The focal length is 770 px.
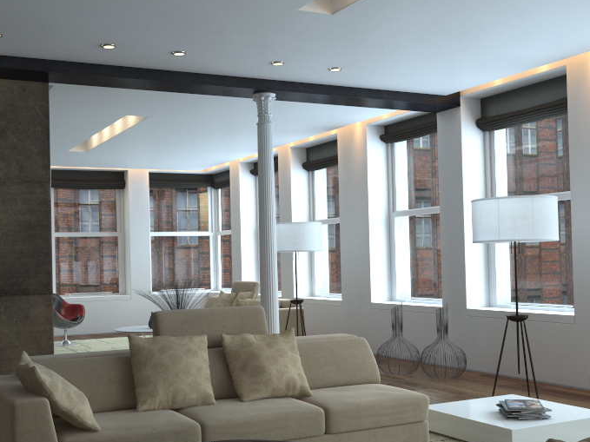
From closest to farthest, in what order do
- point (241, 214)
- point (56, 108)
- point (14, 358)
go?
point (14, 358) → point (56, 108) → point (241, 214)

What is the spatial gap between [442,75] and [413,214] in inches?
103

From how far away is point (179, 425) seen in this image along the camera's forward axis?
4096mm

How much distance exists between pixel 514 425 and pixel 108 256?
1055cm

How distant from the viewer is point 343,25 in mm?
5861

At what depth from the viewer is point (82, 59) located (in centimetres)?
649

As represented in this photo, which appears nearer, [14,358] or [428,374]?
[14,358]

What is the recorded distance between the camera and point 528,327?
25.4 ft

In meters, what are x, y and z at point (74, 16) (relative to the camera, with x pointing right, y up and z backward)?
(-1.55, 1.44, -5.36)

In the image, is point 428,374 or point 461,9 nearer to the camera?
point 461,9

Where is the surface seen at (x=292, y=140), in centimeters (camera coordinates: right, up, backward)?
(-4, 117, -1128)

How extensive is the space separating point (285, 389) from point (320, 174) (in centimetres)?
736

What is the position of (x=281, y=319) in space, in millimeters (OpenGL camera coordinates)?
(-179, -1335, -10445)

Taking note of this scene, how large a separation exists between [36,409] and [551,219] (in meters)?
4.43

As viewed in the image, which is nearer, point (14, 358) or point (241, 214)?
point (14, 358)

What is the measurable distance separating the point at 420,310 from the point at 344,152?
2594 millimetres

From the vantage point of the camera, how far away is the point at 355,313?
409 inches

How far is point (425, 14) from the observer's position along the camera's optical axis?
5.68m

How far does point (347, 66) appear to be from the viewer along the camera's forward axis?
23.3 ft

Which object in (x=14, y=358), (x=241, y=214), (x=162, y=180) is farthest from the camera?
(x=162, y=180)

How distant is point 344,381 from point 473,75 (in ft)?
12.4

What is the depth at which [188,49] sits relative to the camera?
20.8 ft

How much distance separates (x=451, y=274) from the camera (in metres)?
8.75
